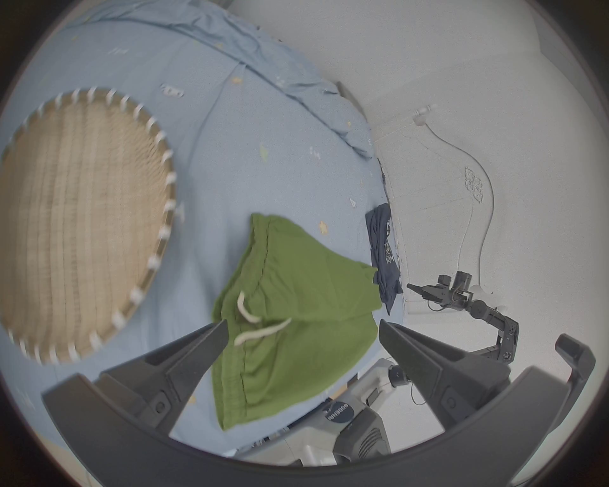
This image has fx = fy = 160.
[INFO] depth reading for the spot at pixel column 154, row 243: 11.2 centimetres
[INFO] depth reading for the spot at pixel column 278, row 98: 39.3 centimetres
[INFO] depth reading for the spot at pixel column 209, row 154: 22.8 centimetres
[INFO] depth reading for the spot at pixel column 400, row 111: 103.9 centimetres
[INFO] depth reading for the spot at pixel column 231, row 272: 22.7 centimetres
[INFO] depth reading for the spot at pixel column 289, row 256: 28.0 centimetres
